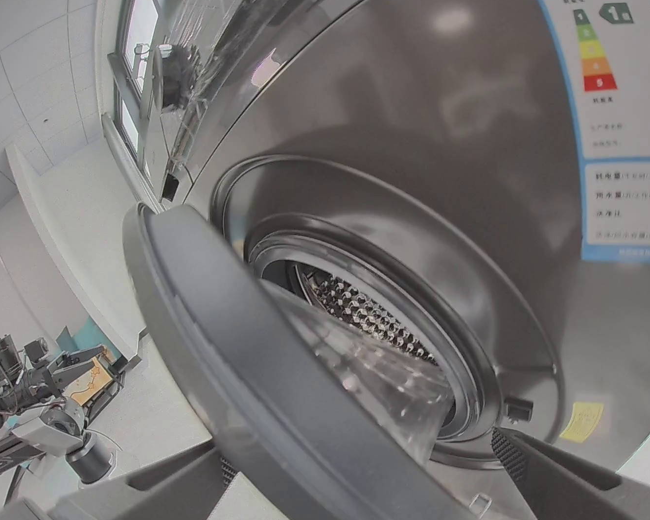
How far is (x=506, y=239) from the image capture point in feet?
0.276

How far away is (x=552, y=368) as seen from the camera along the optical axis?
92mm

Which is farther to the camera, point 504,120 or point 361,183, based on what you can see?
point 361,183

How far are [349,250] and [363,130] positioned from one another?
7.8cm

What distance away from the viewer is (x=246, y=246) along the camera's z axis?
10.71 inches

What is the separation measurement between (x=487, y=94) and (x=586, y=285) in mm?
78

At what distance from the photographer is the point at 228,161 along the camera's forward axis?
189 mm

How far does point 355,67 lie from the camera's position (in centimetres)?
8.9

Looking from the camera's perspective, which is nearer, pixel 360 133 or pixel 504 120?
pixel 504 120

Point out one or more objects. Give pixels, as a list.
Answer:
- steel drum (356,307)

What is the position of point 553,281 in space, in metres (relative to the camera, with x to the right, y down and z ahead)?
(0.090, 0.005, 0.076)

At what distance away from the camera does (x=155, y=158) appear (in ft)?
1.035

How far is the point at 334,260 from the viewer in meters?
0.180

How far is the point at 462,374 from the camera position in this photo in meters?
0.154

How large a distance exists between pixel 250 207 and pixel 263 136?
2.97 inches

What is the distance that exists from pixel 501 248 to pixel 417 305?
0.234 feet

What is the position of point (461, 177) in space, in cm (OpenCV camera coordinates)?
(4.9, -3.3, 8.6)

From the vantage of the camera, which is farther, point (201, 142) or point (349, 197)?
point (201, 142)
